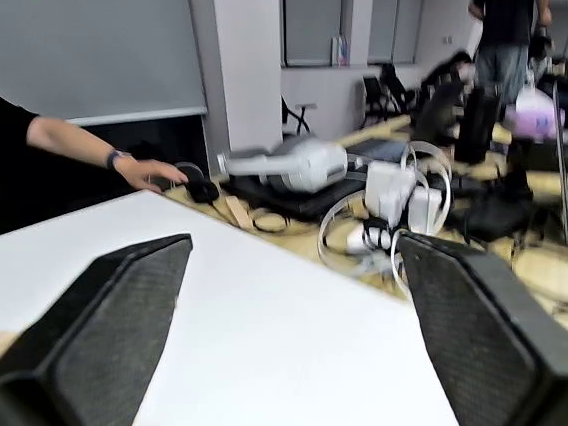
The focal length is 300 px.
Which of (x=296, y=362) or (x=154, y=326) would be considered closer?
(x=154, y=326)

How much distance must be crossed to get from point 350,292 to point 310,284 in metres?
0.052

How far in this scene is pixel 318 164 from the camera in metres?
0.565

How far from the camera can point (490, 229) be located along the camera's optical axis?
496mm

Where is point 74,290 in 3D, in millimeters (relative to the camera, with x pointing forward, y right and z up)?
(63, -43, -16)

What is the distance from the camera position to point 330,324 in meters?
0.331

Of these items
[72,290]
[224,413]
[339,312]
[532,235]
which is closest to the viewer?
[72,290]

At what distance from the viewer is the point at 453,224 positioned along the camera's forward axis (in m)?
0.528

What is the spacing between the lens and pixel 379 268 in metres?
0.416

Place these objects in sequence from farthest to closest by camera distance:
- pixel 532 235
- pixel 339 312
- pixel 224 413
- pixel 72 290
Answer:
pixel 532 235 > pixel 339 312 > pixel 224 413 > pixel 72 290

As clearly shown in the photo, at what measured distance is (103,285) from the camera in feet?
0.211

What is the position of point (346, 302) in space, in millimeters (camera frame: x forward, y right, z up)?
(363, 76, -109)

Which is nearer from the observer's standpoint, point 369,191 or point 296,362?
point 296,362

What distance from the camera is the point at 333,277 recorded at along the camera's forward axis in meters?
0.405

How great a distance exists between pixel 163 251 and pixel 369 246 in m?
0.386

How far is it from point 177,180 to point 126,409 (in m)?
0.707

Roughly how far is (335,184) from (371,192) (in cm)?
14.9

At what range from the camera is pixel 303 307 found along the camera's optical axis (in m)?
0.355

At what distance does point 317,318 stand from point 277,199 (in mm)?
309

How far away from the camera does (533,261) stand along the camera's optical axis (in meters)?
0.449

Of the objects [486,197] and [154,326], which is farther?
[486,197]

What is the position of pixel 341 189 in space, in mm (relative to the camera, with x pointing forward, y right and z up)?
(651, 124, 50)

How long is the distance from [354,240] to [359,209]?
16.5 cm
